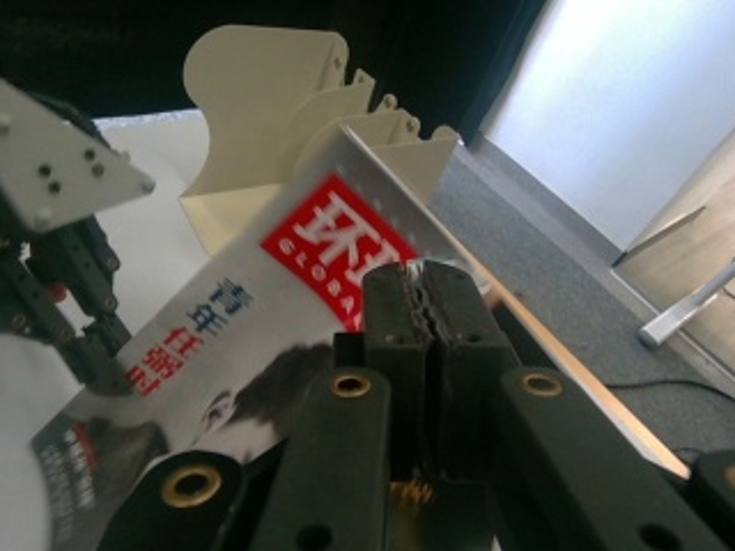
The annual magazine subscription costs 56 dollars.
(1) what is distance of the spot at [274, 104] to the camera
Tell me briefly.
Solution: 0.466 m.
(2) Answer this for the image: the spot at [228, 129] closer to the camera than the spot at [407, 49]? Write 1 for yes and 0 for no.
Solution: 1
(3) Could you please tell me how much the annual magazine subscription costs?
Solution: The annual magazine subscription costs 56 dollars.
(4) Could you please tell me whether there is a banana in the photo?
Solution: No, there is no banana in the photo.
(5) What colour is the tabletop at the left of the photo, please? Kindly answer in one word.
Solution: White
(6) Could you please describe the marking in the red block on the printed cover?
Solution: The red block has large white Chinese lettering with smaller white Latin capital letters beneath it.
(7) How much is the distance from the spot at [651, 377] to the spot at [274, 104]? Tell me briefly.
Solution: Straight line: 1.444 m.
(8) Compute the norm of the vector from the spot at [407, 49] to the spot at [228, 129]. Tell me briefly.
Solution: 1.175 m or so.
